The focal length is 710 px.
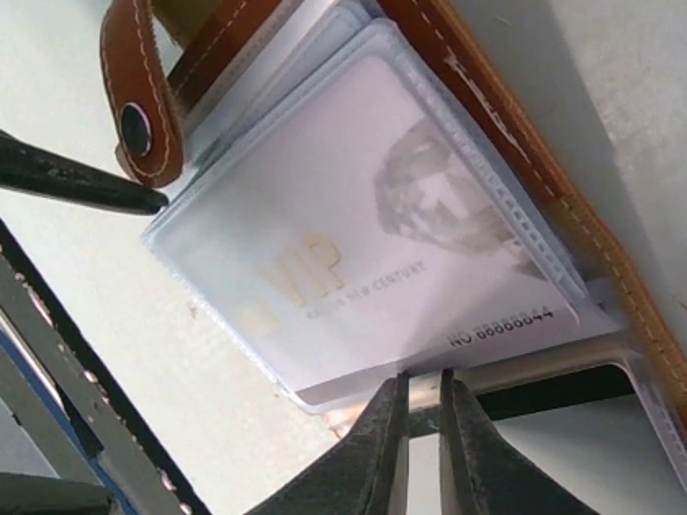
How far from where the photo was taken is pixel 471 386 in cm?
13.6

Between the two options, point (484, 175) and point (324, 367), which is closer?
point (484, 175)

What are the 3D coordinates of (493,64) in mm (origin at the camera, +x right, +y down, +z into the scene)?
(24, -30, 111)

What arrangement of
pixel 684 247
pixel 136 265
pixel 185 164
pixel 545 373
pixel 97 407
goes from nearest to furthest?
pixel 684 247
pixel 545 373
pixel 185 164
pixel 136 265
pixel 97 407

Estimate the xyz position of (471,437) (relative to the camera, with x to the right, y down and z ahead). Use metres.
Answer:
(0.019, 0.027, 0.102)

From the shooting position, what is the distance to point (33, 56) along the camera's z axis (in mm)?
214

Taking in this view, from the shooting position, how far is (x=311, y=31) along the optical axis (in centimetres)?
11.9

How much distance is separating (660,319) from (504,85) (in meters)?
0.045

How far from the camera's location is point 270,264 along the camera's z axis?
0.496 ft

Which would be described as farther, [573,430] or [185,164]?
[185,164]

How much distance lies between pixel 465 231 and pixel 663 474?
5.6 cm

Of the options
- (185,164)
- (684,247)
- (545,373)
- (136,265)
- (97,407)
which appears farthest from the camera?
(97,407)

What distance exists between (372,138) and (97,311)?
0.588 feet

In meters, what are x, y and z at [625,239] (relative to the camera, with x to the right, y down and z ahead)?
(0.045, -0.003, 0.109)

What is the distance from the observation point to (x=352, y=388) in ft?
0.517

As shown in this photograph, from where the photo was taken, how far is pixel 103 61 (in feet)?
0.452

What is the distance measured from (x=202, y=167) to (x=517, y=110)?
0.067 meters

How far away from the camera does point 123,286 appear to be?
0.242 metres

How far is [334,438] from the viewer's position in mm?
197

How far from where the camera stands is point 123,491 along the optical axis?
33.6 centimetres

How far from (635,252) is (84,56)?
5.93 inches

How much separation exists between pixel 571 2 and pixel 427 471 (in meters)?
0.106
